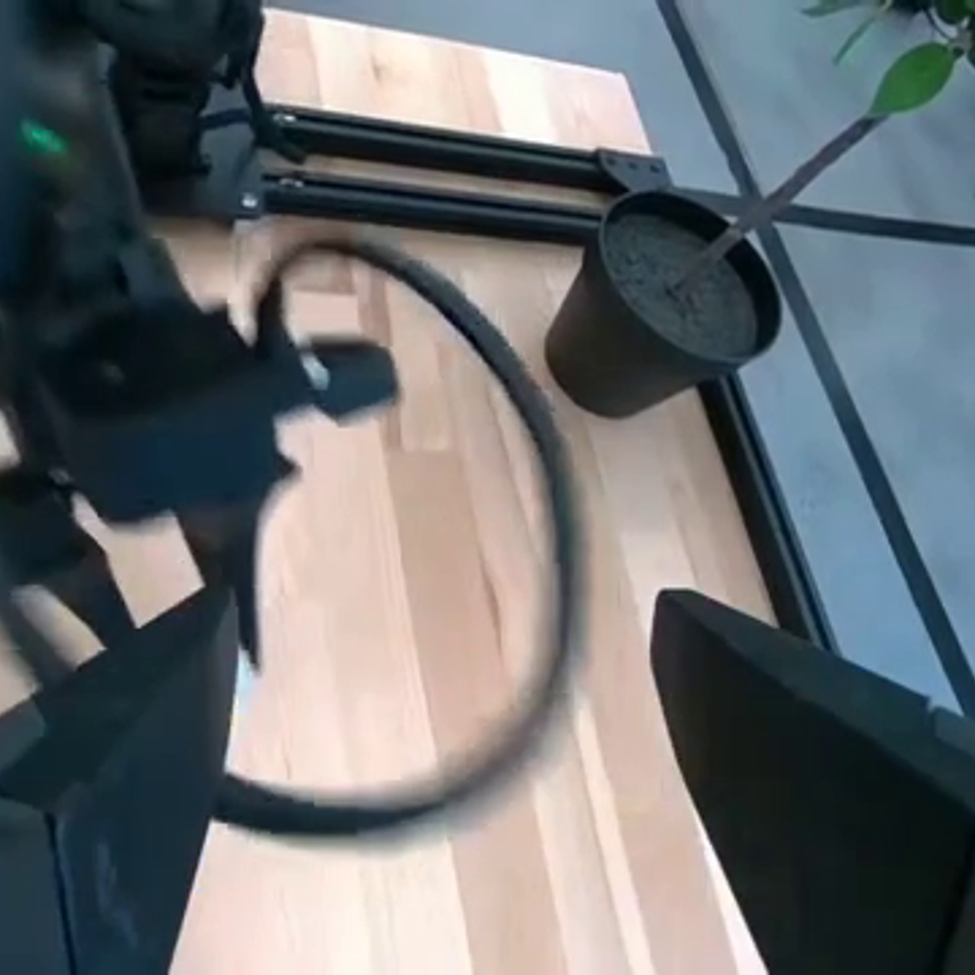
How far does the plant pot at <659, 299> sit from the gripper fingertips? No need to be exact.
0.45m, roughly.
